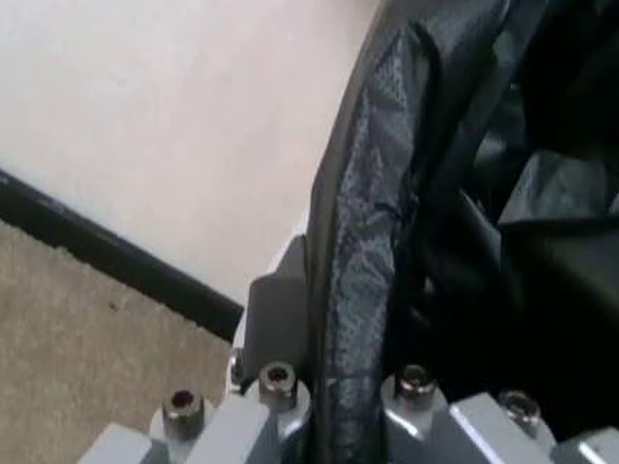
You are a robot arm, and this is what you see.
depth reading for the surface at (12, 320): 468 millimeters
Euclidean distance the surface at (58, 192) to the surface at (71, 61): 130 millimeters
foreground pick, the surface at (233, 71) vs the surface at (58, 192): The surface at (233, 71)
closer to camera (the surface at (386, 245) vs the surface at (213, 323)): The surface at (386, 245)
